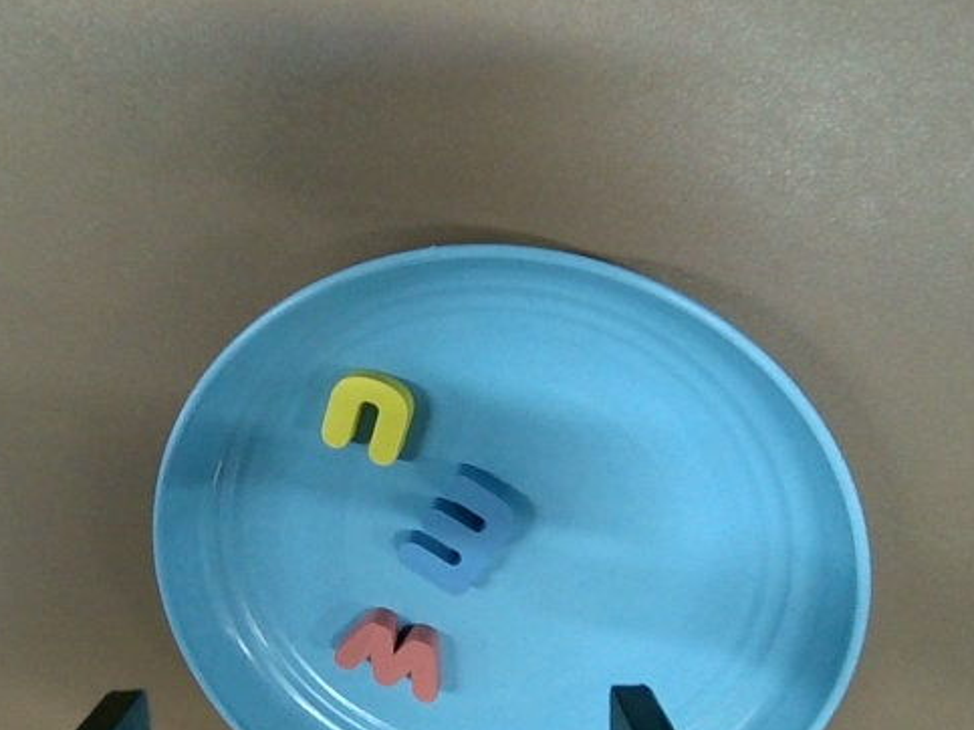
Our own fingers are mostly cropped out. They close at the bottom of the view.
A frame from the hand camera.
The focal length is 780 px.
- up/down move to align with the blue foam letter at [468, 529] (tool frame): up by 2.0 cm
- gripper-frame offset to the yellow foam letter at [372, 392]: left by 0.6 cm, then up by 5.9 cm, then forward by 6.0 cm
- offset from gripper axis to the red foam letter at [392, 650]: left by 0.2 cm, then down by 2.4 cm
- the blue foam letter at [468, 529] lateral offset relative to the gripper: right by 2.1 cm
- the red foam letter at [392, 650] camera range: 24.7 cm
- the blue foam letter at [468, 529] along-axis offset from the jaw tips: 6.3 cm
